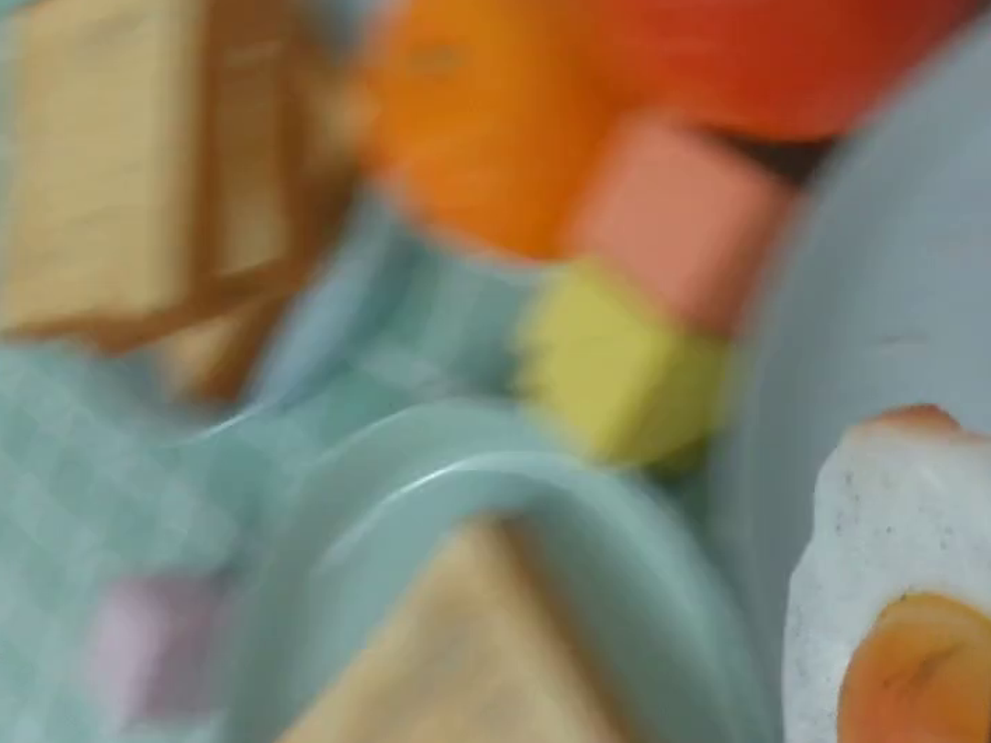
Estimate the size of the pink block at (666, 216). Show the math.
True span ≈ 4.2 cm
Edge pixels: (595, 182), (764, 263)
Span in pixels = √((764 - 595)² + (263 - 182)²) = 187 px
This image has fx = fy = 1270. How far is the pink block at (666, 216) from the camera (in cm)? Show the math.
Depth = focal length × true span / span in pixels = 1270 × 4.2 / 187 = 28.5 cm
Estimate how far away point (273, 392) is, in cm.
37.9
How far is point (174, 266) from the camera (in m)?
0.346
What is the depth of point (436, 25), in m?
0.282
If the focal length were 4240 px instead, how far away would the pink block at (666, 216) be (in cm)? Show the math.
Depth = focal length × true span / span in pixels = 4240 × 4.2 / 187 = 95.2 cm
